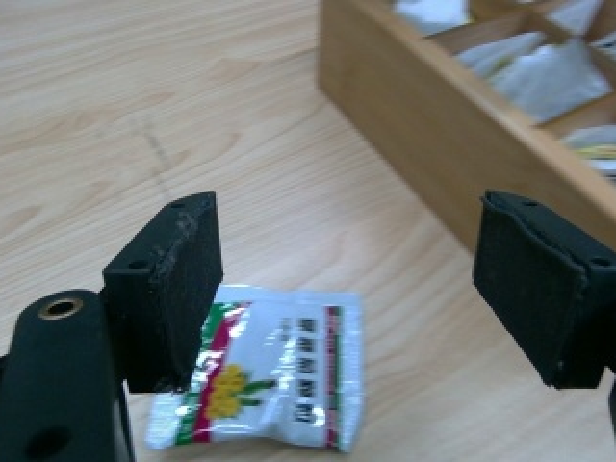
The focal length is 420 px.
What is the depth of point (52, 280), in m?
0.198
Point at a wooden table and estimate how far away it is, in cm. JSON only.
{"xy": [56, 116], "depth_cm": 26.3}
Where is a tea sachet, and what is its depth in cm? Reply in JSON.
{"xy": [270, 370], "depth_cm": 16.6}
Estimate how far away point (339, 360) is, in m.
0.174
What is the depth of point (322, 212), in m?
0.226
